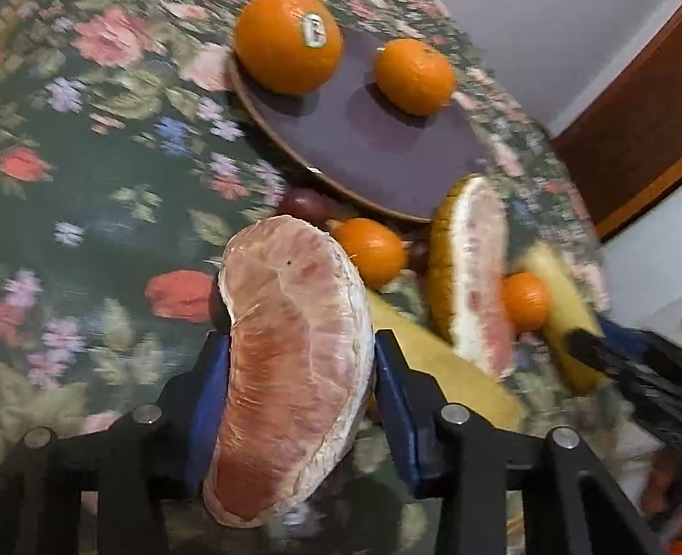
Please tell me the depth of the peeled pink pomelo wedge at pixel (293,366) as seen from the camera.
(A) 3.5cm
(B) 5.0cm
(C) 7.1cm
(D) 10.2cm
(D)
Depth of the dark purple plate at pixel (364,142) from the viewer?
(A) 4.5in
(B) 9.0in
(B)
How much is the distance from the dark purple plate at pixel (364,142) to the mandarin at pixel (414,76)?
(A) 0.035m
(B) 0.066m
(B)
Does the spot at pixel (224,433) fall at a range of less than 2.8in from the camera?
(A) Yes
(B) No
(B)
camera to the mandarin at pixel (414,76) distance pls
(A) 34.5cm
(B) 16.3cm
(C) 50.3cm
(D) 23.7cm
(D)
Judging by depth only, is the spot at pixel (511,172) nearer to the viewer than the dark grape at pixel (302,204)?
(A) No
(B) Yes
(A)
